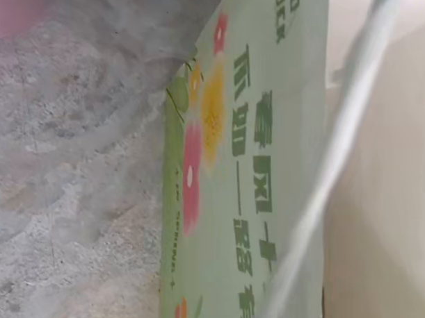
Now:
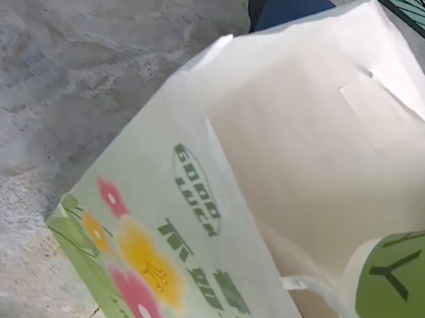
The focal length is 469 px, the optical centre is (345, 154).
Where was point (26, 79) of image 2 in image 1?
[110, 114]
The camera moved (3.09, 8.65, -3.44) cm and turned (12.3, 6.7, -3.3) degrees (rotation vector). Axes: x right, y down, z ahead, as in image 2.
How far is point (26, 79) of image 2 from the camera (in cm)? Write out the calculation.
Same point in image 1: (110, 114)
Lens distortion: small
Without the rotation = (110, 114) rotated by (-12.3, -6.7, 3.3) degrees = (36, 200)
Shift in y = 200 - 79 = 121 px
Pixels from centre = 200 - 154 = 46 px
Depth = (focal length * move down - pixels from centre * move ahead) / shift = (469 * 8.65 - 46 * (-3.44)) / 121 = (4056.85 - (-158.24)) / 121 = 4215.09 / 121 = 34.8 cm
